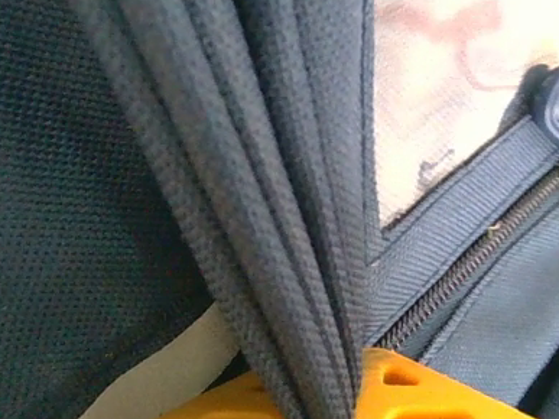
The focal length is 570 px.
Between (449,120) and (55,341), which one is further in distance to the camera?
(449,120)

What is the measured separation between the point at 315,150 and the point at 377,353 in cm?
4.0

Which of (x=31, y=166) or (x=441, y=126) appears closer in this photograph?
(x=31, y=166)

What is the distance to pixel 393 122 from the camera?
106 millimetres

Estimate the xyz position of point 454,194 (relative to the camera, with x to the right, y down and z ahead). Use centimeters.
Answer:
(3.9, -0.3, 12.2)

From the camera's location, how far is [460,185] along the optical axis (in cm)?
12.3

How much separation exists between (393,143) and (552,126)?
2.21 inches

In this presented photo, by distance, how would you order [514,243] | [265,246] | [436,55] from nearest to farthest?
1. [265,246]
2. [436,55]
3. [514,243]

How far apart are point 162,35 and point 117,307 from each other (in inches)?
1.57

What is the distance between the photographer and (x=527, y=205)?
0.142 metres

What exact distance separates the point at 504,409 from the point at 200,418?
0.038 meters

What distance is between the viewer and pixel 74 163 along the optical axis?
6.9 centimetres

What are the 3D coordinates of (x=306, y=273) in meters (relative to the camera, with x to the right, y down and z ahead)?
(0.003, 0.007, 0.063)

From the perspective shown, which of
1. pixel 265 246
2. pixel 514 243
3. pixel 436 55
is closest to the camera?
pixel 265 246

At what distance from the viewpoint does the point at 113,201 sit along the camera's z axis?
7.2cm

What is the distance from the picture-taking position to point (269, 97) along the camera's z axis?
0.060m

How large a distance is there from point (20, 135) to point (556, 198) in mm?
138

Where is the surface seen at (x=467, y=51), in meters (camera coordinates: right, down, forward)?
(0.040, -0.034, 0.115)

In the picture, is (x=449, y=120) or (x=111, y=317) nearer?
(x=111, y=317)

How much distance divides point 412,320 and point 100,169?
7.7 centimetres

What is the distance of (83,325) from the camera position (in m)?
0.074

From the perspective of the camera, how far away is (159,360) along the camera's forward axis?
82 millimetres

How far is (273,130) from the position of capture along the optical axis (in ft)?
0.202
